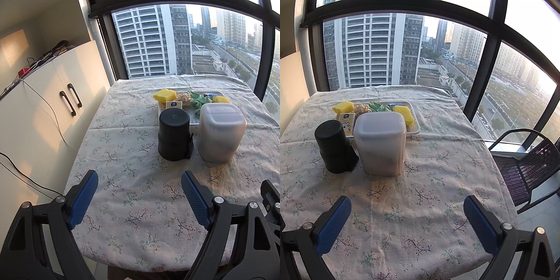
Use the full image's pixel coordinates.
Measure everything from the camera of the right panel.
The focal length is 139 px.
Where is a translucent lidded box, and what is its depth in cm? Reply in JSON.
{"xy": [381, 144], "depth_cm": 26.5}
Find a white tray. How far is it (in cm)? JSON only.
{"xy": [414, 130], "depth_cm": 42.7}
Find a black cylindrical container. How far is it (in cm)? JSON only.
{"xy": [335, 146], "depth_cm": 27.5}
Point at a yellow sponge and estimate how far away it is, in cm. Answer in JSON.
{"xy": [343, 107], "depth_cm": 41.2}
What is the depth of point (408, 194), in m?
0.32
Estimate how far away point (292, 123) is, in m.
0.44
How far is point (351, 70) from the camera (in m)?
0.79
